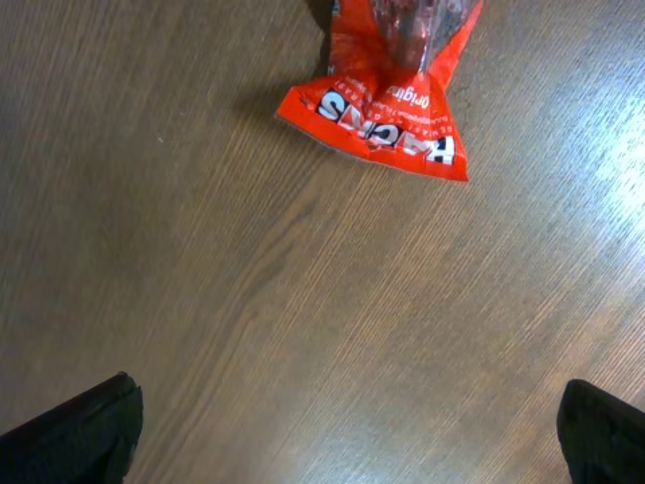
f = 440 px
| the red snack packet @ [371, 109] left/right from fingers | 1.2 cm right |
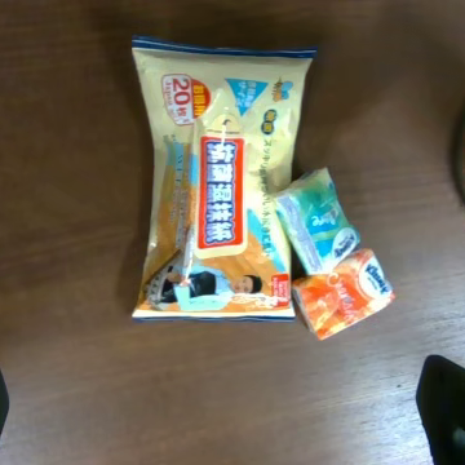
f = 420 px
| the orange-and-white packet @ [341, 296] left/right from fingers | 10.6 cm right |
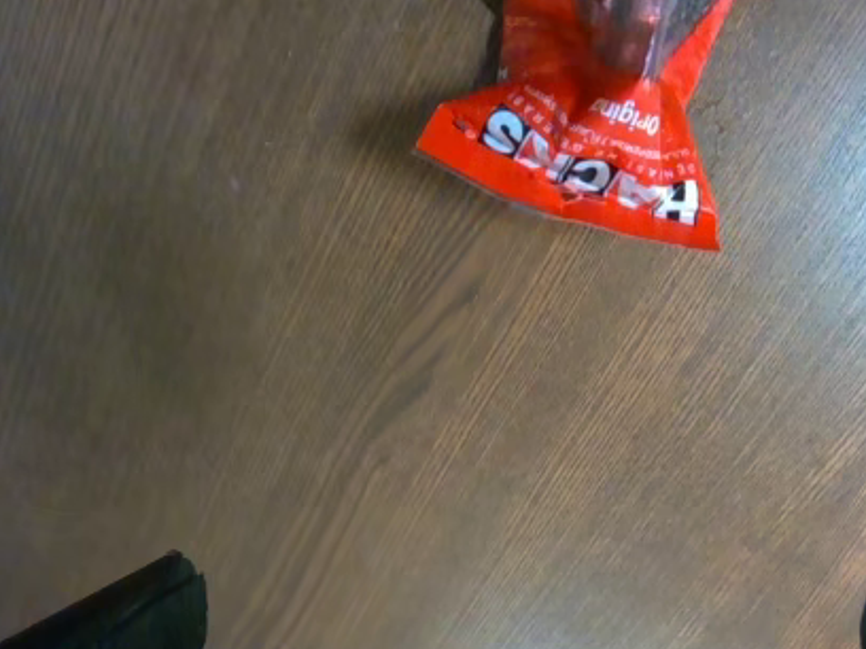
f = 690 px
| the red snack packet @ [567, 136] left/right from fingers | 1.2 cm right |
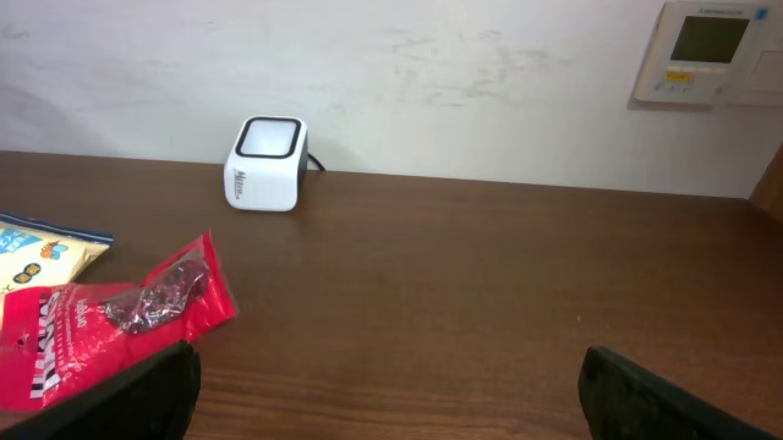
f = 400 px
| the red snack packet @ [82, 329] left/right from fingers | 21.1 cm left |
